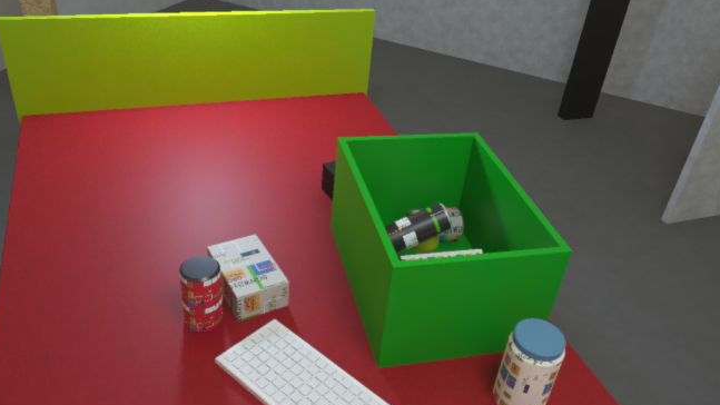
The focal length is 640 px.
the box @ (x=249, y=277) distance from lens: 1.137 m
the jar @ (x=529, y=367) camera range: 0.940 m
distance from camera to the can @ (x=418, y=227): 1.105 m
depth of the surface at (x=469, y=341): 1.082 m
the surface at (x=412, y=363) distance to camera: 1.080 m
